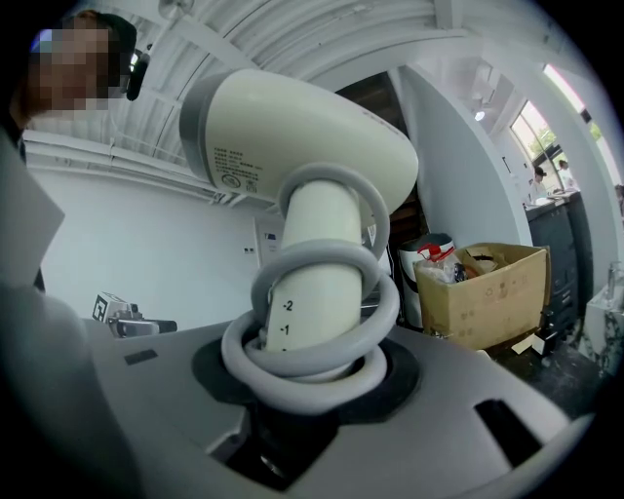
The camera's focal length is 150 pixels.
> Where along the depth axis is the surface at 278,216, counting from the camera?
~3.24 m
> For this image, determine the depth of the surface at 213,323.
~1.55 m
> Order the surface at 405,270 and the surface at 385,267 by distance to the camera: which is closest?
the surface at 385,267
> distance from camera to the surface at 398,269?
~1.45 m
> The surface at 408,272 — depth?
~1.24 m
